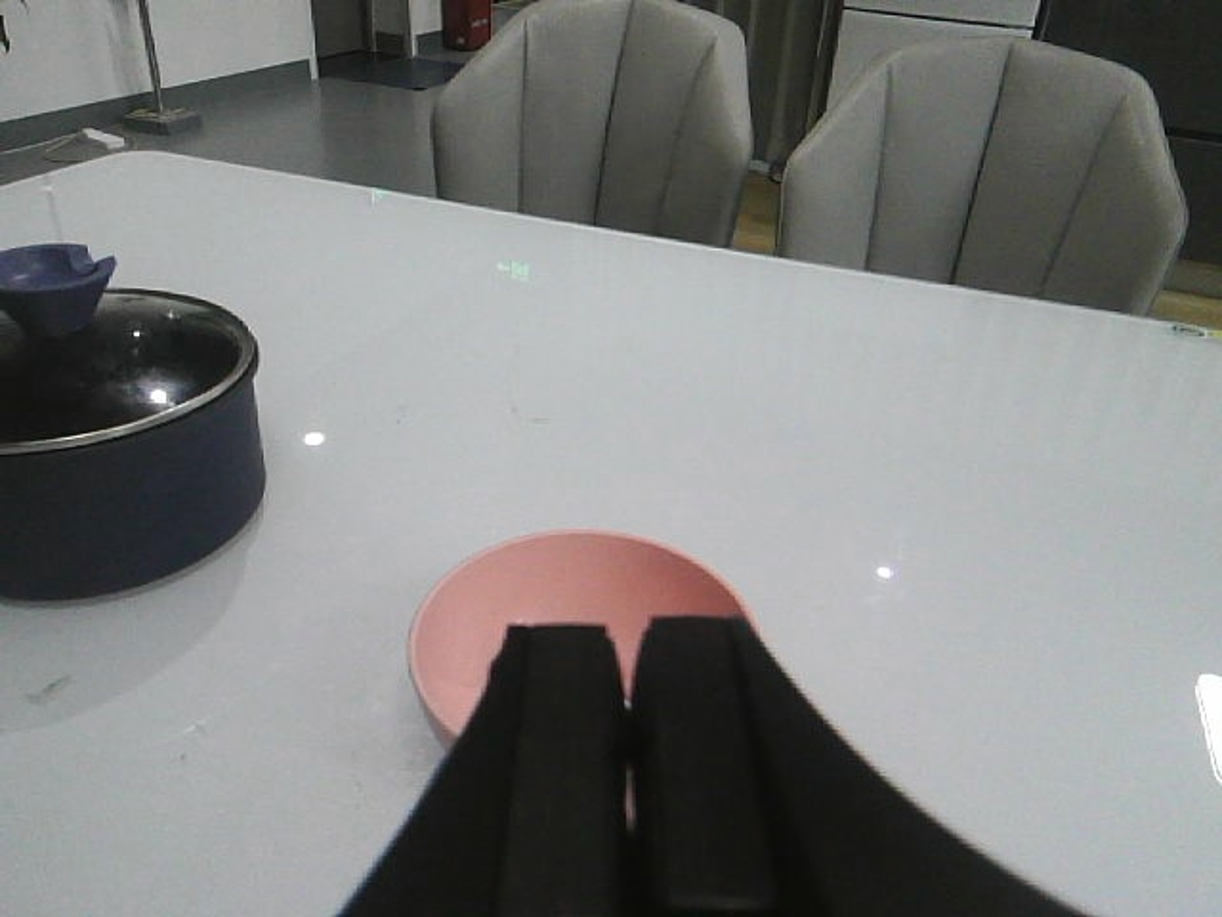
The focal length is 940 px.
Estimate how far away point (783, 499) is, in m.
0.560
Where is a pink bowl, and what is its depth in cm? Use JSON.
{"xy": [548, 577], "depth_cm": 42.3}
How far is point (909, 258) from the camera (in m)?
1.264
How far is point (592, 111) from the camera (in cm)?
137.7
